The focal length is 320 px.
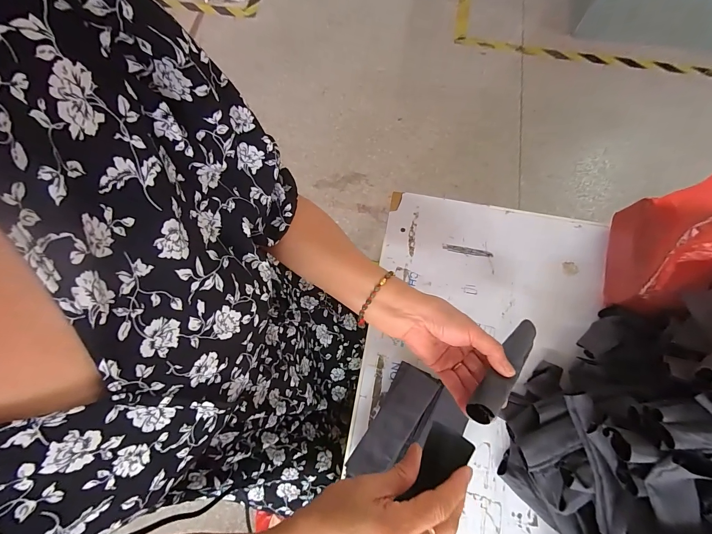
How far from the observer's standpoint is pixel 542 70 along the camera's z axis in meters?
1.72

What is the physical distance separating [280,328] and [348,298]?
0.352 feet

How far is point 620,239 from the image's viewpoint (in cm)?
50.8

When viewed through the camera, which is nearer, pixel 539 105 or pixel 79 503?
pixel 79 503

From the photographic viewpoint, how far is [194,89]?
0.22 m

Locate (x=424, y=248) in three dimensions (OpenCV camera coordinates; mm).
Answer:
(114, -31, 534)

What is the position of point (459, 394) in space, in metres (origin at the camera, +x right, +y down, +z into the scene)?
(0.112, 0.138, 0.349)

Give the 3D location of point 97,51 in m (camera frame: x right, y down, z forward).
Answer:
(-0.144, -0.120, 0.178)

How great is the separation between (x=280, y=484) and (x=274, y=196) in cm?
42.5

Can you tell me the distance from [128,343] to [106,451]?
0.07 m

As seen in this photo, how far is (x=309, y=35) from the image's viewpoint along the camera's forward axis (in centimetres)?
165.2

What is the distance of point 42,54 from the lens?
0.529 feet

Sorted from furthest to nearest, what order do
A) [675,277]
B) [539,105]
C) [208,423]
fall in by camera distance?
[539,105]
[675,277]
[208,423]

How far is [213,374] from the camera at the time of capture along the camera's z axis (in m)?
0.27

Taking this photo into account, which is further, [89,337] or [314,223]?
[314,223]

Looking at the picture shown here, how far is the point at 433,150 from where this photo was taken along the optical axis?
1.53 metres

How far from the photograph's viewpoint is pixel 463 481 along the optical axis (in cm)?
26.7

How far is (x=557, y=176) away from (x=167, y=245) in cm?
170.4

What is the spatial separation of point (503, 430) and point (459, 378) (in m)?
0.16

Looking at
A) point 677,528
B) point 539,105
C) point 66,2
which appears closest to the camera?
point 66,2

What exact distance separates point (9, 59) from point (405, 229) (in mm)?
463

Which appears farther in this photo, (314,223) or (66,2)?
(314,223)

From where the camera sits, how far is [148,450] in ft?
0.76
